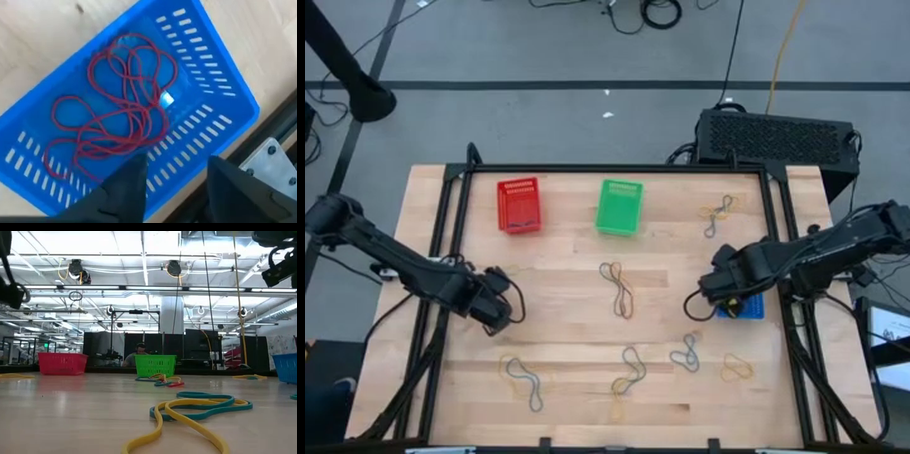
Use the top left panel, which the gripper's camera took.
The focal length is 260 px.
Would lining up on the blue basket located at (x=115, y=135) mean heading right?
A. Yes
B. No
=> B.
Camera distance of the blue basket located at (x=115, y=135)?
A. 213 mm
B. 101 mm
=> A.
